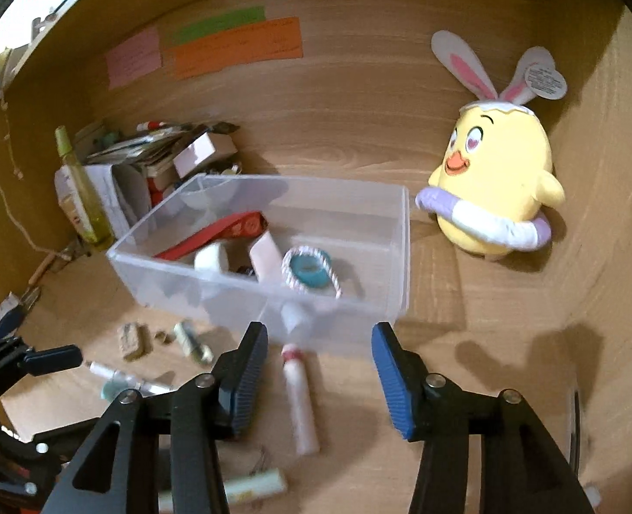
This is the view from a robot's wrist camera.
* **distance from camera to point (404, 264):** 6.6 inches
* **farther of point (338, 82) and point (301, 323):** Point (338, 82)
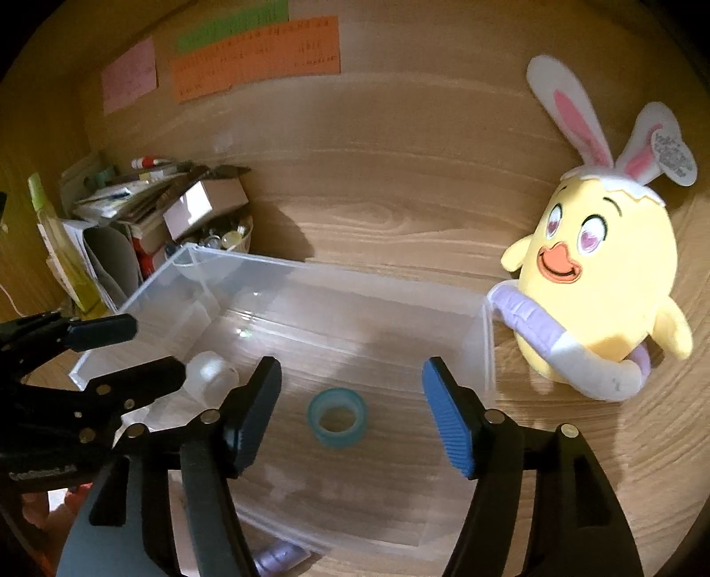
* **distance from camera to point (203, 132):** 9.8 inches
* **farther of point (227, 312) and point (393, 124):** Point (227, 312)
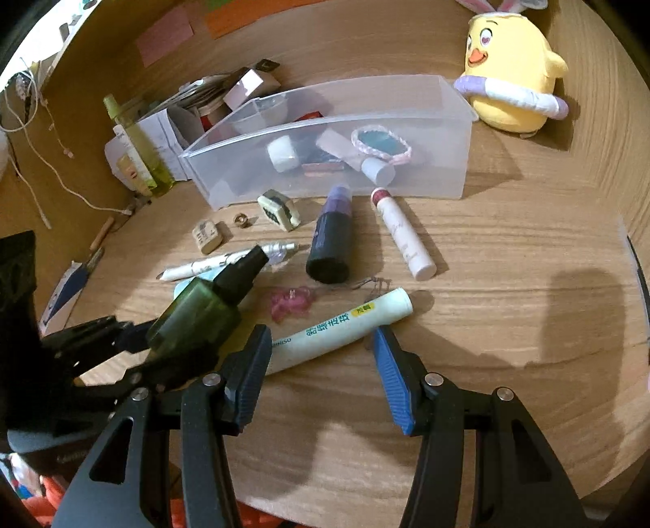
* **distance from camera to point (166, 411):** 2.4 inches
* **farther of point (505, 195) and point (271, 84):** Point (271, 84)
